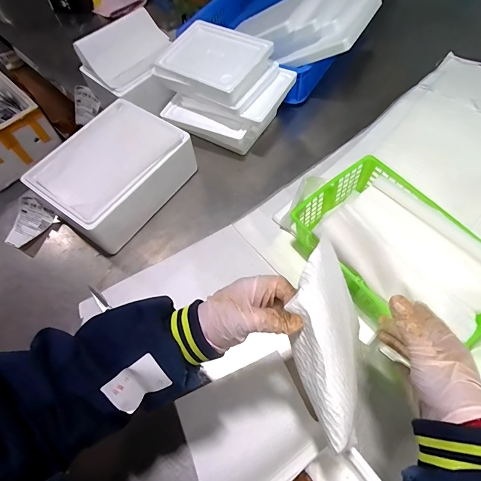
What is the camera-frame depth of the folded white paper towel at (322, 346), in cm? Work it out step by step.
Edge pixels: (314, 249), (341, 452)
Actual span parallel to the image plane ≈ 21.7 cm
Span in pixels = √((341 - 314)² + (452 - 249)²) = 205 px
Focal length ≈ 330 px
Depth = focal length · actual span / span in pixels = 330 · 21.7 / 205 = 34.9 cm
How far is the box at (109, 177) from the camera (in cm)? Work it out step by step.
Edge pixels: (162, 119), (63, 221)
Actual span parallel to the image plane ≈ 33.4 cm
Span in pixels = √((162 - 63)² + (221 - 119)²) = 142 px
Depth = focal length · actual span / span in pixels = 330 · 33.4 / 142 = 77.6 cm
